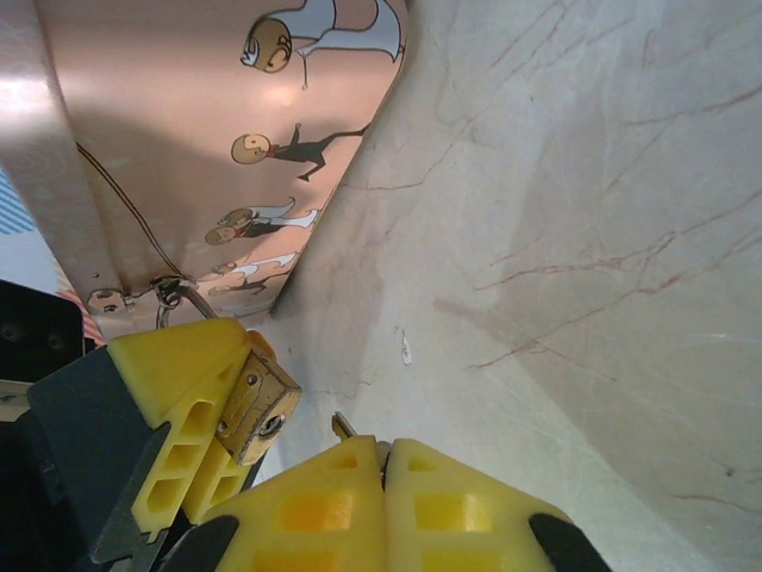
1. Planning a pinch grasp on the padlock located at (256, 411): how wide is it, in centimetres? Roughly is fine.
2
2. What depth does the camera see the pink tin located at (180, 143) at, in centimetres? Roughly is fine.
11
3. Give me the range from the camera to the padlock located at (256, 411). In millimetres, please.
141
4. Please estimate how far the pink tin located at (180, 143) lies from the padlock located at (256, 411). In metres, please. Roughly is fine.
0.08
